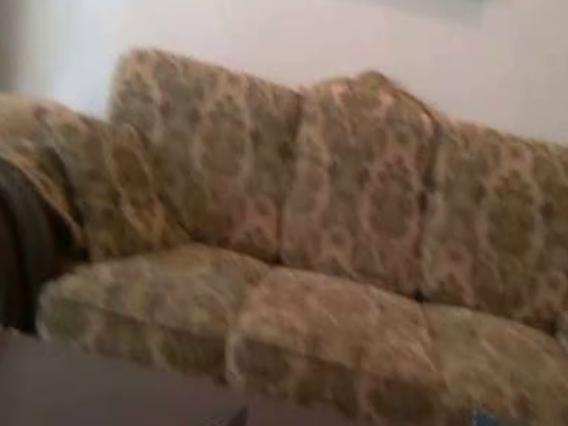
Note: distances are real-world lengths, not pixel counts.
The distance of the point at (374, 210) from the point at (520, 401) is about 77.4 centimeters.
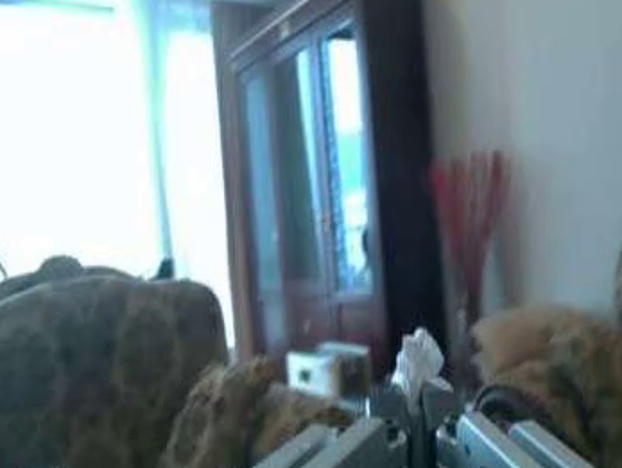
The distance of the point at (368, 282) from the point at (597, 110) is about 127.1 centimeters.
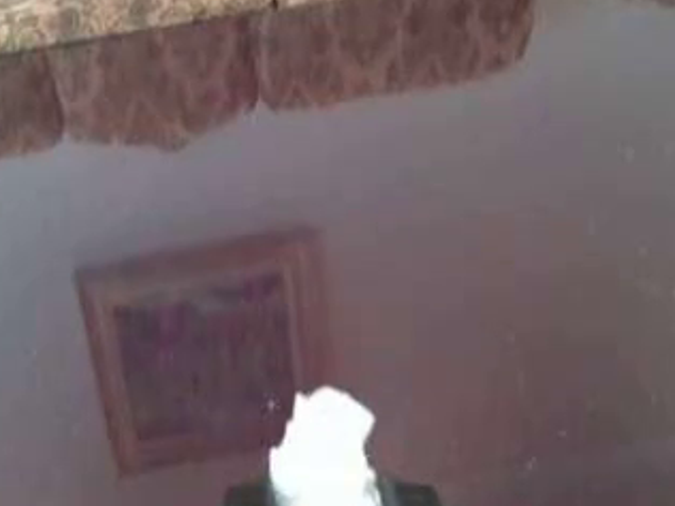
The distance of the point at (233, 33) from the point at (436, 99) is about 28.7 centimeters.
